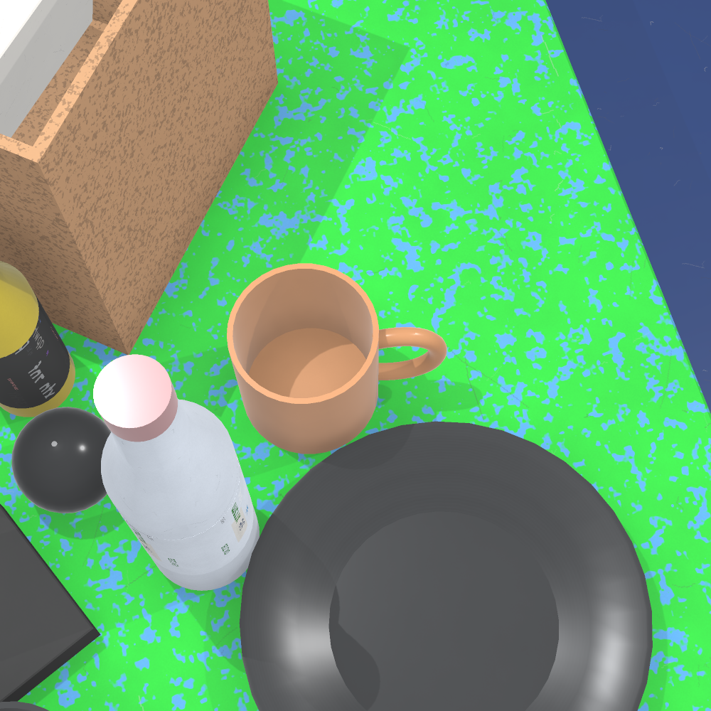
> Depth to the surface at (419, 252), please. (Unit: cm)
78.1 centimeters or so.
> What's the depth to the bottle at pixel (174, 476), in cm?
Roughly 55.5 centimeters from the viewpoint.
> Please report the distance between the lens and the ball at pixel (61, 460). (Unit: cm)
Looks like 67.9 centimeters.
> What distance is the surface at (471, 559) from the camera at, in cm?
The surface at (471, 559) sits about 70.9 centimeters away.
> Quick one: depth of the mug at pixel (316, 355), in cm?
75.3 centimeters.
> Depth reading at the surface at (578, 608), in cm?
Maybe 69.5 centimeters.
